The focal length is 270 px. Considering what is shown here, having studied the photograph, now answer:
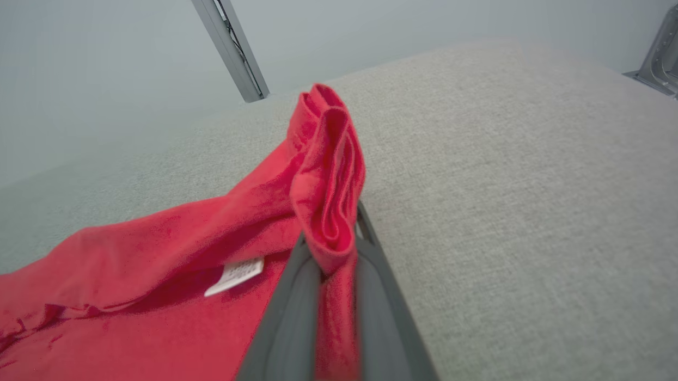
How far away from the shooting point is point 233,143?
0.269 m

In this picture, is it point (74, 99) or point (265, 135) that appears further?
point (74, 99)

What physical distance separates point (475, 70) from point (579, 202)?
0.589 ft

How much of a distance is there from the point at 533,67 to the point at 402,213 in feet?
0.722

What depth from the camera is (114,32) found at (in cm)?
50.5

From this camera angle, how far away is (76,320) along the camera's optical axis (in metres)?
0.146

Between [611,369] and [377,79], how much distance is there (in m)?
0.296

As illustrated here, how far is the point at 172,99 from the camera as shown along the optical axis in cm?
60.9

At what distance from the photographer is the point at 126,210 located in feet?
0.748

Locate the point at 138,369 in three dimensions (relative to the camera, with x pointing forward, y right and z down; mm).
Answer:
(121, -95, 84)

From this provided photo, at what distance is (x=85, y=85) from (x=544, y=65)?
0.823 metres

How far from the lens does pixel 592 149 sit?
16.8 cm

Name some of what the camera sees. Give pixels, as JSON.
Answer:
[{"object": "red hem", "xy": [326, 176]}, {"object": "white label", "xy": [236, 276]}]

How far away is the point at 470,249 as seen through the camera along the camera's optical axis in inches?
5.54

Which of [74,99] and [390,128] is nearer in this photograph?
[390,128]

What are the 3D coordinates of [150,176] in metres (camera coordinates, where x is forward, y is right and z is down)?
(0.262, -0.187, -0.014)

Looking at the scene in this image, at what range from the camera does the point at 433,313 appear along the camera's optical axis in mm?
124

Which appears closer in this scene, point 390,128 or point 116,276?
point 116,276
